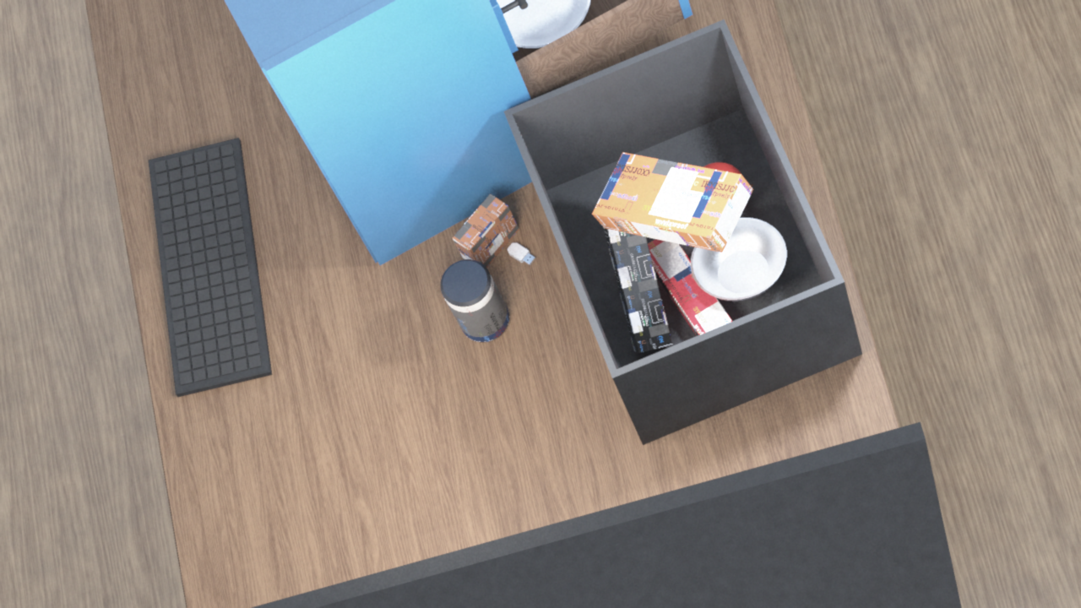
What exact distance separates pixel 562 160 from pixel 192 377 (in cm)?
56.3

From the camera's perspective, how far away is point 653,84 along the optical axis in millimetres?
3696

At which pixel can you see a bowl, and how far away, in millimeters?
(741, 262), 3707 millimeters

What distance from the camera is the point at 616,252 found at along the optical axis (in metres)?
3.65

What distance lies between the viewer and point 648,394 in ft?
11.61

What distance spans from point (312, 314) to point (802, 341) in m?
0.68

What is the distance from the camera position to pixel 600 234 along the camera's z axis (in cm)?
379.2

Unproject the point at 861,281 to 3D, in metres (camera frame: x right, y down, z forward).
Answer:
(0.525, -0.037, 4.737)

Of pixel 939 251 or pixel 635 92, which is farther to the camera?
pixel 939 251

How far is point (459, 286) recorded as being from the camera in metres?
3.67

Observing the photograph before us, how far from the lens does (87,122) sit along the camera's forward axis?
516.4cm

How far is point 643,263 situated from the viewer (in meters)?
3.66

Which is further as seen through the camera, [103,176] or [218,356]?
[103,176]

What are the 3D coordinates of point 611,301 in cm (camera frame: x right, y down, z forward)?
(9.1, -0.3, 374.9)

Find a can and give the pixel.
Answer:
(475, 301)

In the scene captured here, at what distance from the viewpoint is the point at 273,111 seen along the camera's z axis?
397.3 centimetres

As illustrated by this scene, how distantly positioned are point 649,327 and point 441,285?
10.62 inches

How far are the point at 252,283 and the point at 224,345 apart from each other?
0.313 ft

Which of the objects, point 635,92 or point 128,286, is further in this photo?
point 128,286
